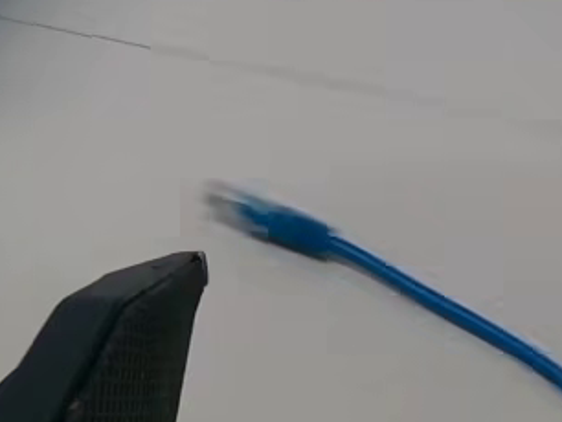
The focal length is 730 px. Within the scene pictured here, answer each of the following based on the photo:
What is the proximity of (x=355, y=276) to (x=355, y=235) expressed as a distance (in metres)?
0.018

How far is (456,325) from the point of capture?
20.6cm

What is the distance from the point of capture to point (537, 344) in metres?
0.200

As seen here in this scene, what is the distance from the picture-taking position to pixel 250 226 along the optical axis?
0.765 feet

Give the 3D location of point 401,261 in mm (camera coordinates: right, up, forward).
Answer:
(38, -16, 225)

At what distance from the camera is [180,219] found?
0.237 m

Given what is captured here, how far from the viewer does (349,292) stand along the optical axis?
215 mm

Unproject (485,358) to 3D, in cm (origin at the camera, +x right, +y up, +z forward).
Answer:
(5.7, -4.2, 19.7)

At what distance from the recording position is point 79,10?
1.144 ft

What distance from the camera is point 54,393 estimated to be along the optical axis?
67 mm

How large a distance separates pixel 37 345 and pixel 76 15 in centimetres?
29.9

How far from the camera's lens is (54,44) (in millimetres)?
323

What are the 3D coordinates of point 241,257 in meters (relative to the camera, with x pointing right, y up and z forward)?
(-0.011, -0.014, 0.224)

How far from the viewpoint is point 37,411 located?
0.065m
